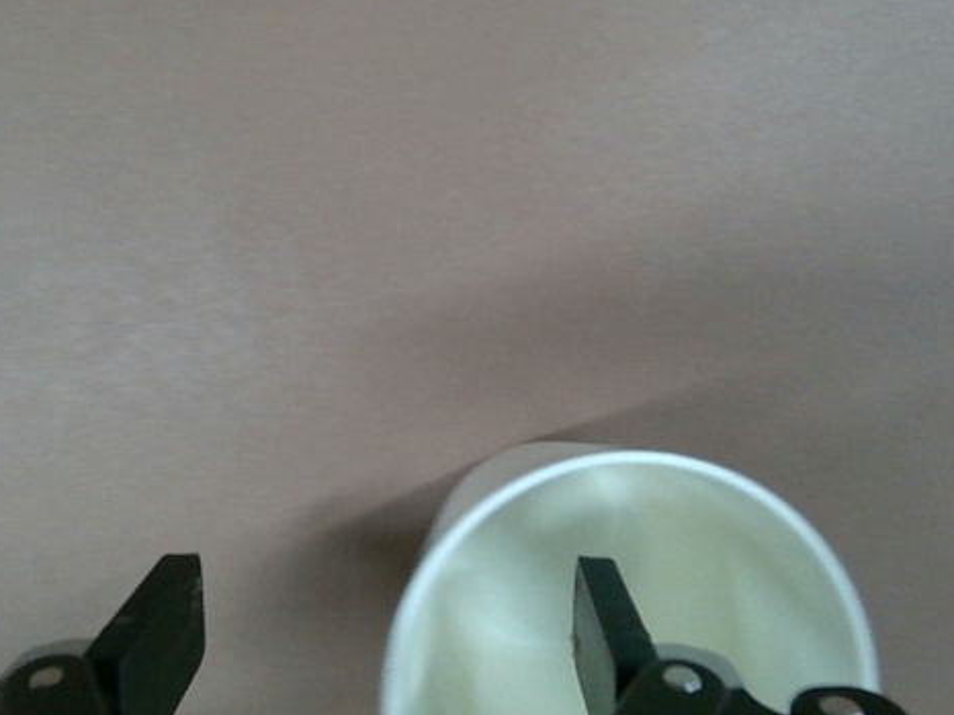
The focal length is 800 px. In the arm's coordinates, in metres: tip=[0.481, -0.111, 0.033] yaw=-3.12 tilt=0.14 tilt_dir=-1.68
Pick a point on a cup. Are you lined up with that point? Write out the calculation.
Cup: pixel (731, 576)
Going straight down, the gripper lands at: (386, 614)
Offset right in the picture ≈ 0.080 m
Offset up in the picture ≈ 0.000 m
Picture right, in the arm's axes = (cos(yaw), sin(yaw)) = (cos(-3.12), sin(-3.12)) = (-1.000, -0.022)
Picture up, in the arm's axes = (-sin(yaw), cos(yaw)) = (0.022, -1.000)
Move = offset right * picture right + offset up * picture up = 0.080 * (-1.000, -0.022) + 0.000 * (0.022, -1.000) = (-0.080, -0.002) m
New position = tip + move = (0.481, -0.111) + (-0.080, -0.002) = (0.401, -0.113) m
Distance to move = sqrt((-0.080)^2 + (-0.002)^2) = 0.080 m
Lined up (within 0.02 m)? 0.080 >= 0.02, so no
